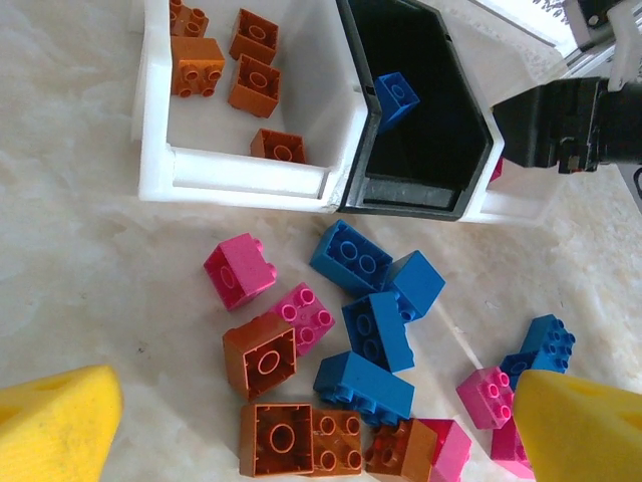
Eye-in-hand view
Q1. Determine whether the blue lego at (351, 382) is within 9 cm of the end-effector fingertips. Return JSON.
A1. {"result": false}

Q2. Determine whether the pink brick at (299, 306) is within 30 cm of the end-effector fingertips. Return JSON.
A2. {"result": true}

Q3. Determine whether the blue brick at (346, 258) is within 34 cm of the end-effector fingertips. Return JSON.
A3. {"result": true}

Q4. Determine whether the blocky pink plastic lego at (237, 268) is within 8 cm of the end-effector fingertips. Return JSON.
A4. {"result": false}

